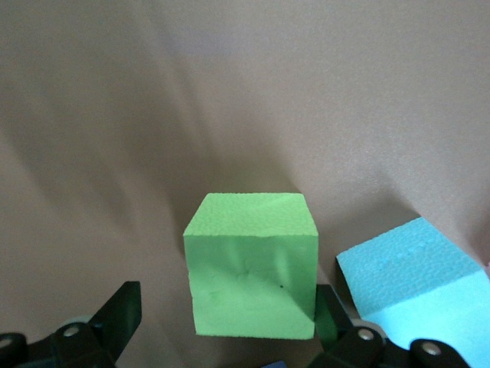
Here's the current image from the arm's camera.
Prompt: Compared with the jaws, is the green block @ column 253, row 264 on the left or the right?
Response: right

